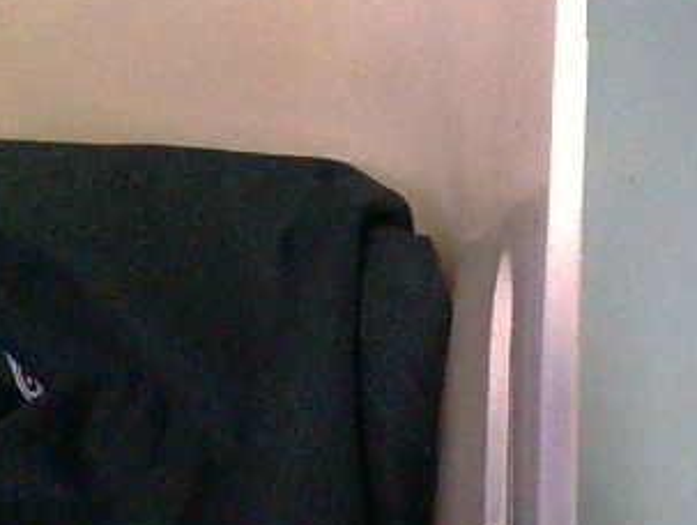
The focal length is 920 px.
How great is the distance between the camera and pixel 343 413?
208 mm

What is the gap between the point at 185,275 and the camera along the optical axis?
25.0 cm

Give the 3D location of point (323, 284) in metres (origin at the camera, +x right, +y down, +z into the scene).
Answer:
(-0.006, 0.006, 0.224)

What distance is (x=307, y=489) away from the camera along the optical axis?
0.651ft

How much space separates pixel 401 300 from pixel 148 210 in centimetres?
7.7

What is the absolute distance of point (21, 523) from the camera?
259 mm

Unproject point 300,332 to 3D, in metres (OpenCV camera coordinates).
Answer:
(-0.011, 0.017, 0.219)

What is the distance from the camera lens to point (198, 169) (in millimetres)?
253

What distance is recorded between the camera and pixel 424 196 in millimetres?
242

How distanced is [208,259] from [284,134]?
39 millimetres

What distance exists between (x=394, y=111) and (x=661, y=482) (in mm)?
221

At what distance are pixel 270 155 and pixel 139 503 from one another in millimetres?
99

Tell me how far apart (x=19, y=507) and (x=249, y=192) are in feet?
0.361

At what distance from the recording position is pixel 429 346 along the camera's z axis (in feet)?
0.703

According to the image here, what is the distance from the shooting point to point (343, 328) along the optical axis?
8.60 inches

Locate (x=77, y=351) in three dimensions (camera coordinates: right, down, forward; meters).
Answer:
(-0.077, 0.026, 0.267)

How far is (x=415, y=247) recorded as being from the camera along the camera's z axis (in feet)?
0.748
